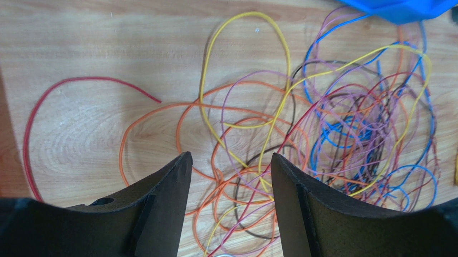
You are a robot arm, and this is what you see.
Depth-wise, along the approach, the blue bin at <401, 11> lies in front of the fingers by 13 cm.
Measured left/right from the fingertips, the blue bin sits 15 cm right.
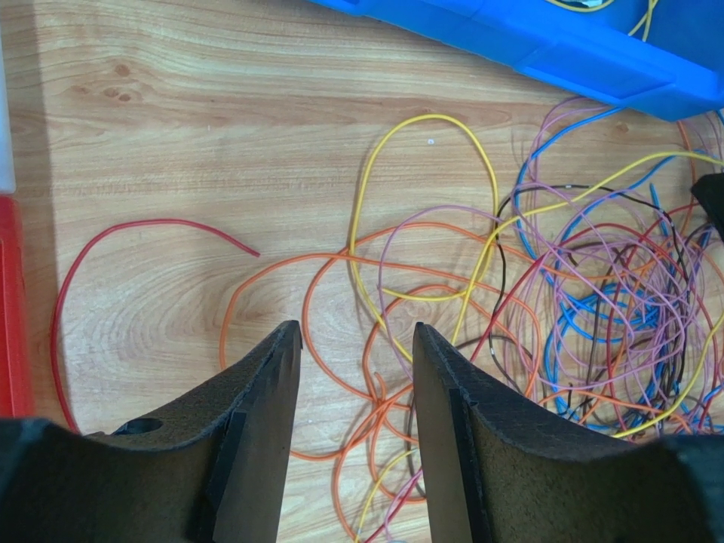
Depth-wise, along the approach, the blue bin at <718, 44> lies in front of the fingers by 17 cm.
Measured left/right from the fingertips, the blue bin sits 18 cm right.
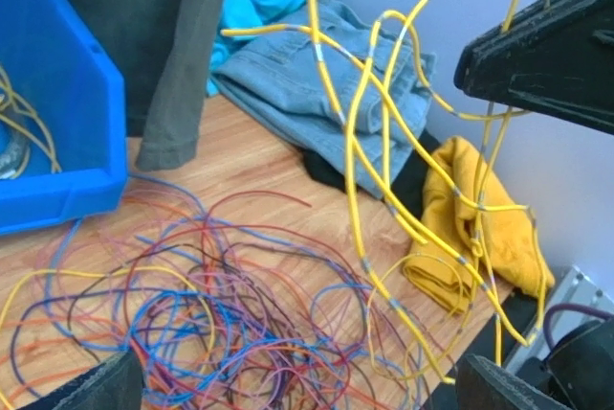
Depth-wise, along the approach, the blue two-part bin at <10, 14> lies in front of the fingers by 37 cm.
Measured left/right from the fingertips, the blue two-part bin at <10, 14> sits 22 cm left.
